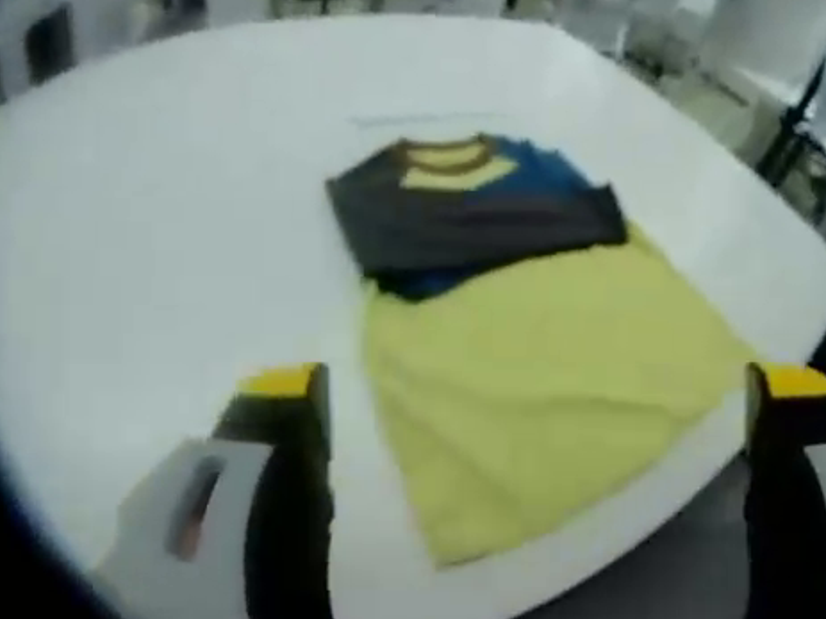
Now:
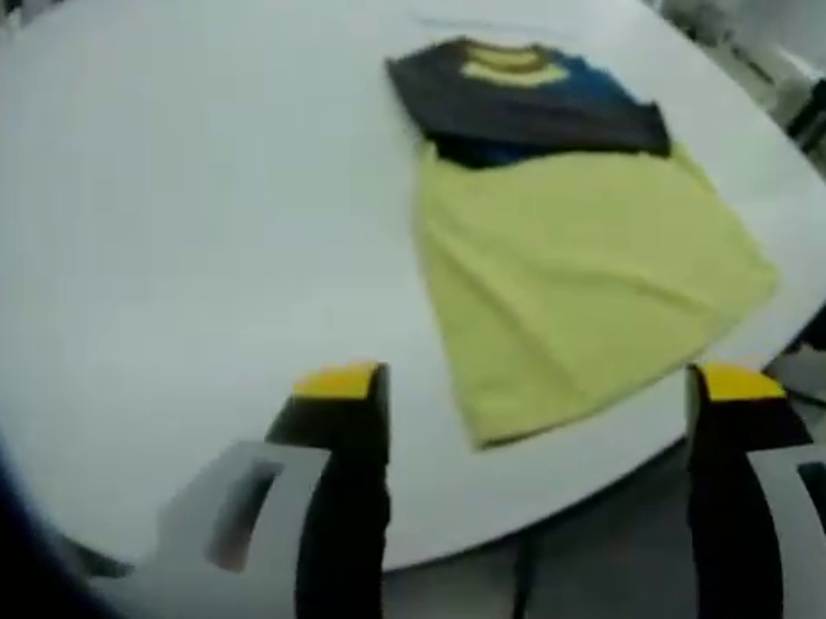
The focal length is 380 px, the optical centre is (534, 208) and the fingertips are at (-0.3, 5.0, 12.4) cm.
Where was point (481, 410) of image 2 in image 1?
[439, 536]
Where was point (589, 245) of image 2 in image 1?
[539, 367]
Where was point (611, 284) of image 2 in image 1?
[564, 405]
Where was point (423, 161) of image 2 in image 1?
[365, 297]
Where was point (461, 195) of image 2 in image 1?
[405, 334]
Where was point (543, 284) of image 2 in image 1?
[492, 417]
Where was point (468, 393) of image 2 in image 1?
[425, 522]
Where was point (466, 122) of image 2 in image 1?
[406, 250]
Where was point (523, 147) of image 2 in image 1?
[467, 266]
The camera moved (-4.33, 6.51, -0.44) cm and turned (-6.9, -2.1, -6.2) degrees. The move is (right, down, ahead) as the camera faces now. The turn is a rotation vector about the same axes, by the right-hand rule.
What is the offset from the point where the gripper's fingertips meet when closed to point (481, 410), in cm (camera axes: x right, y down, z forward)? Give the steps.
Same point in image 1: (439, 536)
Lens distortion: too large to triangulate
Depth by eye: about 20.1 cm
Right of the camera: about -3.2 cm
Down from the camera: about 12.0 cm
From the fingertips = (right, down, depth) - fingertips = (-3.2, 12.0, 20.1) - (-0.3, 5.0, 12.4) = (-2.9, 7.0, 7.7) cm
Between the fingers? no
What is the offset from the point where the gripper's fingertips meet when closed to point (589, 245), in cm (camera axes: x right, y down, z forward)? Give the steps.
Same point in image 1: (539, 367)
Lens distortion: too large to triangulate
Depth by eye: about 31.2 cm
Right of the camera = (x - centre x) * depth / focal length = (589 - 534) * 31.2 / 380 = 4.5 cm
Down from the camera = (y - centre y) * depth / focal length = (245 - 208) * 31.2 / 380 = 3.0 cm
From the fingertips = (right, down, depth) - fingertips = (4.5, 3.0, 31.2) - (-0.3, 5.0, 12.4) = (4.8, -2.0, 18.8) cm
Between the fingers? no
